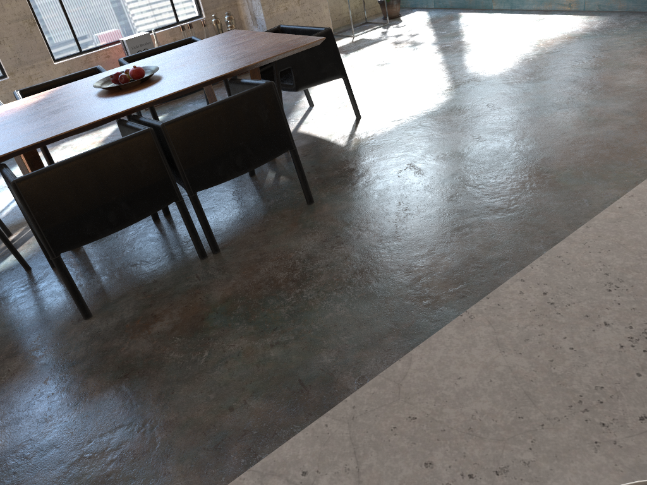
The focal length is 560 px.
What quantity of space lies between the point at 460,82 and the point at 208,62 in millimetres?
2183

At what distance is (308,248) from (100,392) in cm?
121

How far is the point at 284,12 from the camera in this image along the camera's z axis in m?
6.53

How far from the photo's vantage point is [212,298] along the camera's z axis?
2.73m

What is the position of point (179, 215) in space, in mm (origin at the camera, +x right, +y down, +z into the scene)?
(-930, -177, 3610)

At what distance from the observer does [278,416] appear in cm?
202

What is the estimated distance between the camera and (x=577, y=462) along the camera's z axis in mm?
626

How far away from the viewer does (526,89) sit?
4.31 meters

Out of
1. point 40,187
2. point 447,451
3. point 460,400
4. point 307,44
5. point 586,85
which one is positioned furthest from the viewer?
point 586,85

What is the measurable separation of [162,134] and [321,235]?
0.98 m

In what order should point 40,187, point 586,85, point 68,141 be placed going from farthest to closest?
point 68,141, point 586,85, point 40,187

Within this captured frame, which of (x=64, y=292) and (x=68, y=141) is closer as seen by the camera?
(x=64, y=292)

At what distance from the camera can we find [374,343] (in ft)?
7.37

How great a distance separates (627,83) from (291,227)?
2.72 metres

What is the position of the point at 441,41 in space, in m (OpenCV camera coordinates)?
(1.27, -2.16, 6.02)

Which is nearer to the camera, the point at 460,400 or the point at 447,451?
the point at 447,451

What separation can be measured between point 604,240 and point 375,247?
74.4 inches

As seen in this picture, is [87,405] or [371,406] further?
[87,405]

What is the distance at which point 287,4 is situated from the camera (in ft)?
21.4

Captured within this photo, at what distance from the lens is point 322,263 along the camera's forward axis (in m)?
2.81

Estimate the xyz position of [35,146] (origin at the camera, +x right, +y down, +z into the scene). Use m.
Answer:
(-1.49, -0.50, 2.91)

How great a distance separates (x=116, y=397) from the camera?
2.27 meters

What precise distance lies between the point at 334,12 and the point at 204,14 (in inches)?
74.9
